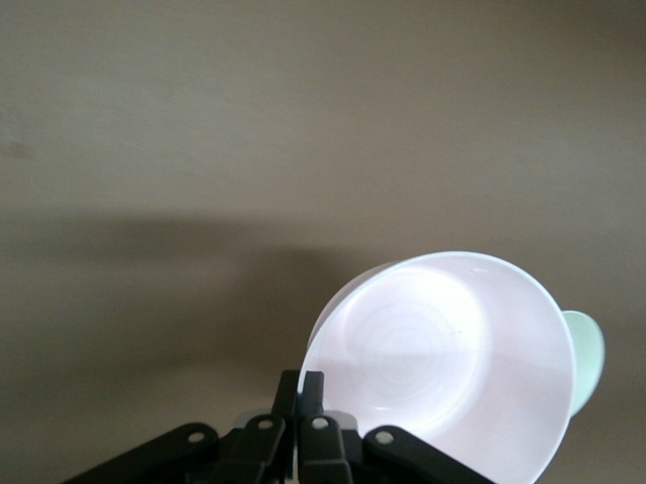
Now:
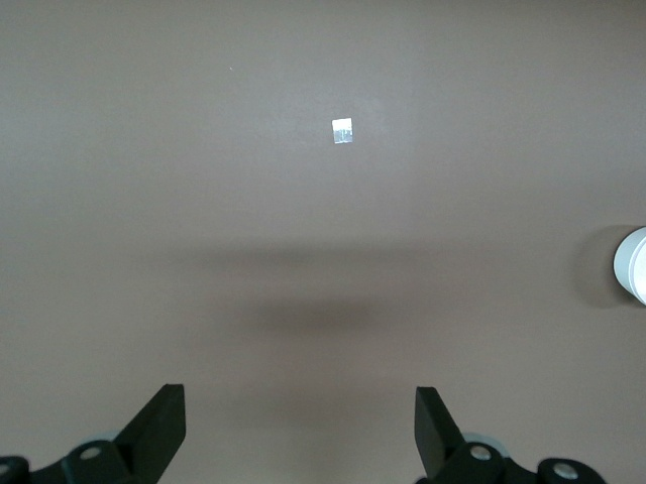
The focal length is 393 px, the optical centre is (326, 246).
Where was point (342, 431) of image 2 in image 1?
out of view
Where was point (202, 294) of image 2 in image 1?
out of view
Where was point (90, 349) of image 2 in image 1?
out of view
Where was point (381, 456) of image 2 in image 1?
out of view
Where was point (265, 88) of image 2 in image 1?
out of view
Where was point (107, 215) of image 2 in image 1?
out of view
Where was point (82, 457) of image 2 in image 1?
on the gripper
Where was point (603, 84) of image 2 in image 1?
[476, 126]
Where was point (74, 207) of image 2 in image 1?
out of view
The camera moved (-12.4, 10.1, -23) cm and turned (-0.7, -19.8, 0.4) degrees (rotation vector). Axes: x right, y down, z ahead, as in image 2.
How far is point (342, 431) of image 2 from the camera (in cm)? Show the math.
In image 1: out of view, so can't triangulate
Estimated depth ≈ 60.0 cm
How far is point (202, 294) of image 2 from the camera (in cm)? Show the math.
In image 1: out of view, so can't triangulate
Estimated depth ≈ 55.4 cm
